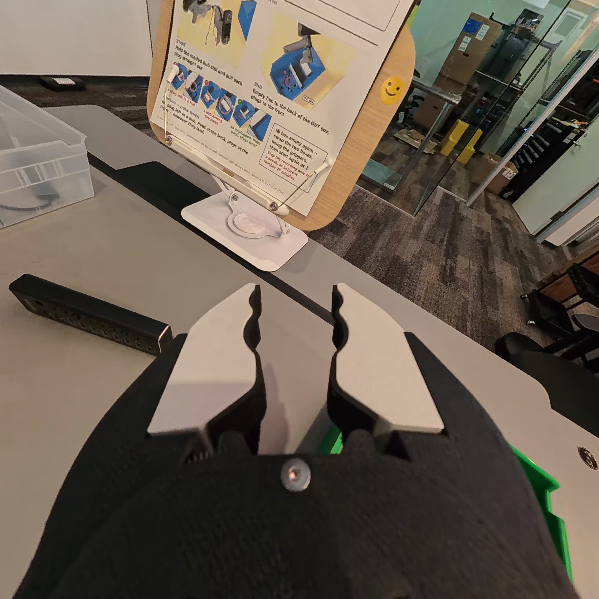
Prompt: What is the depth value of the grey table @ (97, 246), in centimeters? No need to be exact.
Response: 39 cm.

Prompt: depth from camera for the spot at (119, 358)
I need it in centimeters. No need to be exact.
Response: 30 cm.

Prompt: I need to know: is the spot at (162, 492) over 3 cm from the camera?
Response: Yep.

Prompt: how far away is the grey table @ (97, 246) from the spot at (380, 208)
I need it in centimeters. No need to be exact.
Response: 247 cm.

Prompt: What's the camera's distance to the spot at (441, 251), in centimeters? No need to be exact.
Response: 225 cm.

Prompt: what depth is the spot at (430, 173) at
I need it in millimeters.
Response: 3654 mm.

